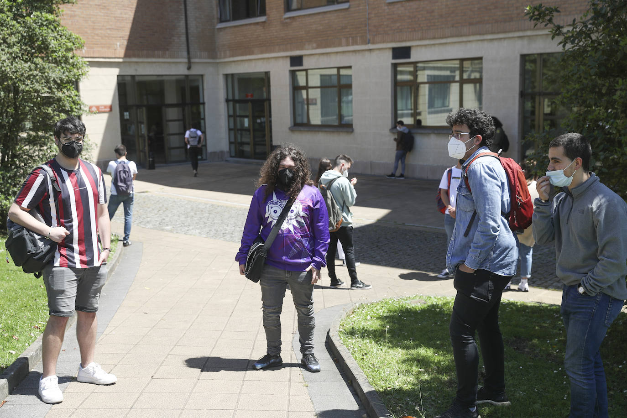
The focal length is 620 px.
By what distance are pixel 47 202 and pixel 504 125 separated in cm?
1386

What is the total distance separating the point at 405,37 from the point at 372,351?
14128mm

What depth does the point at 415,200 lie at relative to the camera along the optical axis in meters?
14.9

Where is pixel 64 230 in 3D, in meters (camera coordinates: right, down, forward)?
(-1.79, 0.16, 4.46)

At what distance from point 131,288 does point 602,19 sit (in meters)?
6.15

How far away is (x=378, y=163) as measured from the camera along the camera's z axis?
19422 millimetres

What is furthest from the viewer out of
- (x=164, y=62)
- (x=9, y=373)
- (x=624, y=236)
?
(x=164, y=62)

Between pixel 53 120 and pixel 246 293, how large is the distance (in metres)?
5.82

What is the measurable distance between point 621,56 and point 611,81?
284 millimetres

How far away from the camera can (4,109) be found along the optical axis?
1084cm

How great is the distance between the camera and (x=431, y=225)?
1212 cm

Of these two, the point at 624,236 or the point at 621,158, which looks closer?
the point at 624,236

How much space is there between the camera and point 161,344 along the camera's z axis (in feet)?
19.3

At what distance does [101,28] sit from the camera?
21.7 metres

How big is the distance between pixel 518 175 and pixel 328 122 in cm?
1731

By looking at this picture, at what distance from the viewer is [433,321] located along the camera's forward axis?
645 centimetres

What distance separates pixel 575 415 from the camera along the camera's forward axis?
3.71 meters

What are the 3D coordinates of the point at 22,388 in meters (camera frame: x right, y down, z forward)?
(-2.26, 1.39, 4.82)

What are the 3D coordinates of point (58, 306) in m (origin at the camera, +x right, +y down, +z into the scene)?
(-1.85, 0.71, 4.52)

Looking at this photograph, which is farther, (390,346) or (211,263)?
(211,263)

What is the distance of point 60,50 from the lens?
36.5 feet

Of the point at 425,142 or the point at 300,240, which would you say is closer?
the point at 300,240

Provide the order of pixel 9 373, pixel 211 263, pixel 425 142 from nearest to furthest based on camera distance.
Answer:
pixel 9 373, pixel 211 263, pixel 425 142
